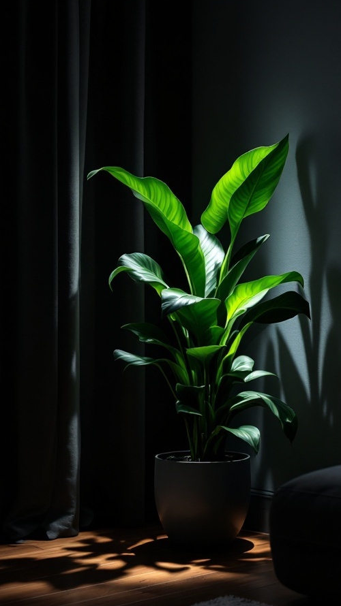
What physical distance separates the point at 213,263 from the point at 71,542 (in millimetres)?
1033

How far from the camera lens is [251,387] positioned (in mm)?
2872

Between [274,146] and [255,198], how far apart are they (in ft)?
0.57

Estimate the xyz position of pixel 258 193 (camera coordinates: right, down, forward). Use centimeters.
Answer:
(28, -35, 246)

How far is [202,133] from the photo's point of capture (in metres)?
3.11

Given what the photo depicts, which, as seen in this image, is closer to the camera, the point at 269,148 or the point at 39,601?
the point at 39,601

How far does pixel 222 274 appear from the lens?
2559 mm

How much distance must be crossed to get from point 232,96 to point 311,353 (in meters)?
1.05

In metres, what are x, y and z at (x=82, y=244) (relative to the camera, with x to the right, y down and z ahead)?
(-0.32, -0.21, 2.84)

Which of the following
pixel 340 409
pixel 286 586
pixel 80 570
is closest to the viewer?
pixel 286 586

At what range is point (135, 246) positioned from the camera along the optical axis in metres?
2.82

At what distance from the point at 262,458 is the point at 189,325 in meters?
0.64

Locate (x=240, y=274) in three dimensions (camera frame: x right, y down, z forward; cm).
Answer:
(23, -10, 256)

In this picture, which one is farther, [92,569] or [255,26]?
[255,26]

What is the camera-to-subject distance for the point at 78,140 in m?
2.74

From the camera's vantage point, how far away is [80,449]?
2799 mm

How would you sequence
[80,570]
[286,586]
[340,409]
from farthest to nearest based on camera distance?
[340,409] → [80,570] → [286,586]

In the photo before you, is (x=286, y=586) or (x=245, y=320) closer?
(x=286, y=586)

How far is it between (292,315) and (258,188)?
417 mm

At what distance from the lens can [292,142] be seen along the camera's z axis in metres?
2.76

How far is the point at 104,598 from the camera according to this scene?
6.23ft

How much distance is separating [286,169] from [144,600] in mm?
1567

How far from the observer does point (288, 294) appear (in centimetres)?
243
